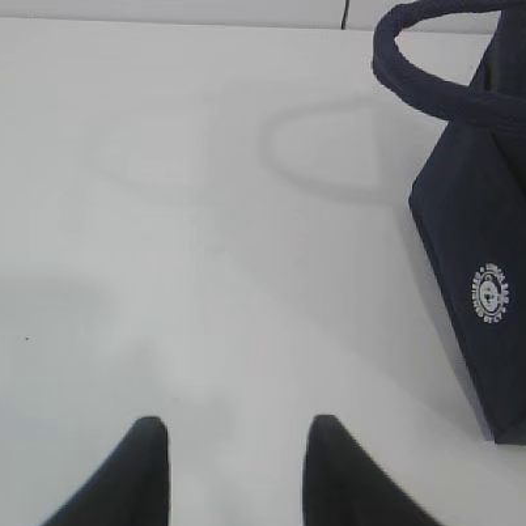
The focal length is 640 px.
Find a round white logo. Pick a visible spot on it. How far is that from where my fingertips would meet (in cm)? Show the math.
Where the fingertips would meet: at (237, 462), depth ≈ 12.0 cm
Round white logo: at (493, 292), depth ≈ 27.7 cm
Forward = object depth − fingertip depth = 27.7 − 12.0 = 15.7 cm
Right of the fingertips ≈ 11.3 cm
Down from the fingertips ≈ -3.2 cm
Total distance = √(forward² + right² + down²) = √(15.7² + 11.3² + (-3.2)²) = 19.6 cm
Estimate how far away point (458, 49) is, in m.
0.50
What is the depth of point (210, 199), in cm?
38.5
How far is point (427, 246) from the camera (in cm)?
35.6
